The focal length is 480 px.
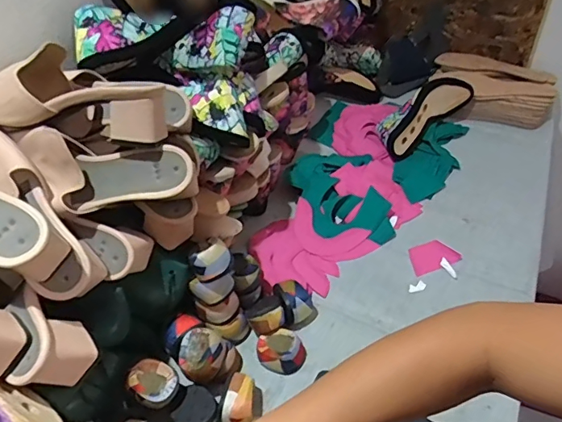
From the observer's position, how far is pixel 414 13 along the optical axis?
1091 millimetres

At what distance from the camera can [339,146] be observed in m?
0.968

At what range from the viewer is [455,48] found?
1100 millimetres

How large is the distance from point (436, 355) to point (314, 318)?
368 mm

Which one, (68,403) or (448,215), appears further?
(448,215)

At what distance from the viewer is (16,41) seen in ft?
2.112

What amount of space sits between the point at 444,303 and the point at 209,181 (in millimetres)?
385

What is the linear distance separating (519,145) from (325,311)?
0.565m

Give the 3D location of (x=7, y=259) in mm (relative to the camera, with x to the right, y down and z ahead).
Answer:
(-230, 41, 436)

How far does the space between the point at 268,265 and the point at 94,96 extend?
1.189 feet

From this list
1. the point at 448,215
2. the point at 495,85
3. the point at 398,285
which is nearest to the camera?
the point at 398,285

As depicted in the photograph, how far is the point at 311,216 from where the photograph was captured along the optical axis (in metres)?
0.799

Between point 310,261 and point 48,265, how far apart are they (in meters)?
0.383

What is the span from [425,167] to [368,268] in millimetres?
259

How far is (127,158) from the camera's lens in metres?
0.552

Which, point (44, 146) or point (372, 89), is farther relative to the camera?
point (372, 89)

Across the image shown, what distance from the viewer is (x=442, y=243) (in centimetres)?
76.3

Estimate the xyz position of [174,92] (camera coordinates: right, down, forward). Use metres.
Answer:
(-0.127, -0.143, 0.600)

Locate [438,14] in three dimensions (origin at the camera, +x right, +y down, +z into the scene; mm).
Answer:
(363, -452, 1080)

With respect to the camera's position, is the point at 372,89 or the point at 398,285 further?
the point at 372,89

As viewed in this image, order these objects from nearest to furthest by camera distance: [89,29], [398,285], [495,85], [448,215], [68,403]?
[68,403] → [89,29] → [398,285] → [448,215] → [495,85]

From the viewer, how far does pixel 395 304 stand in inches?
26.95

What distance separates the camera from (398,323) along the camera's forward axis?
669 mm
